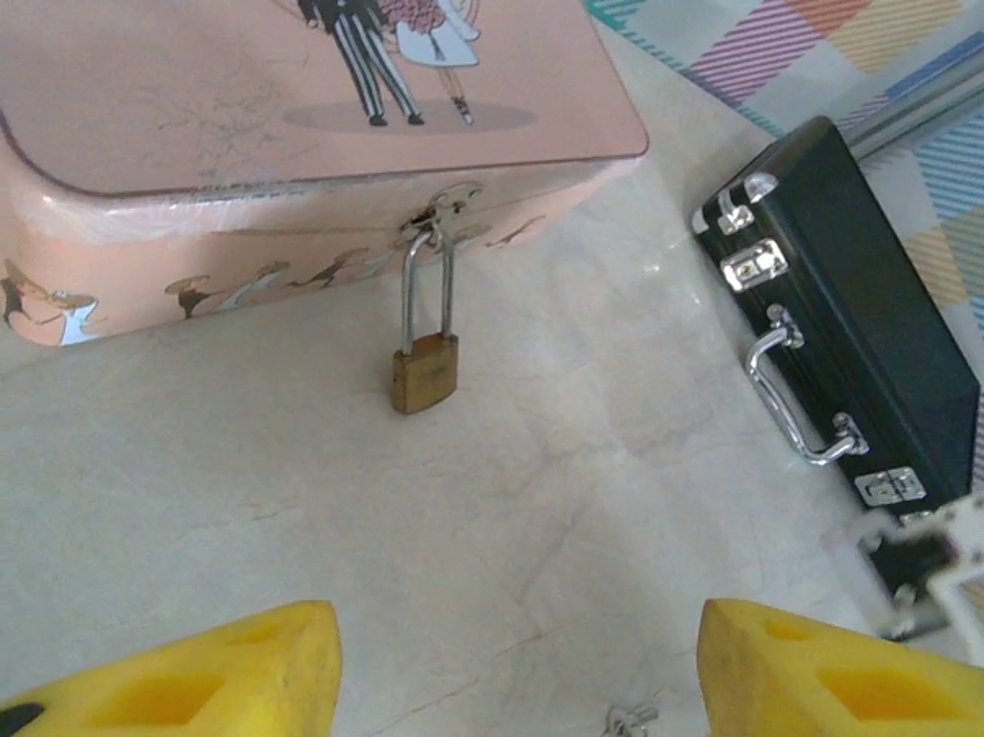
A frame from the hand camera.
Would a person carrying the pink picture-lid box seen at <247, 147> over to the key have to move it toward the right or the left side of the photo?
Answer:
right
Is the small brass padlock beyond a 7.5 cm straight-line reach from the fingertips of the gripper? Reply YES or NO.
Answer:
YES
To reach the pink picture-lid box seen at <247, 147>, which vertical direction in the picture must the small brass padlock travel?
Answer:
up
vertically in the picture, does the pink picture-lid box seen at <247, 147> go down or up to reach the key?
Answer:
down
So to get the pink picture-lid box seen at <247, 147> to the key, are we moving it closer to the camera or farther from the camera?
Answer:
farther
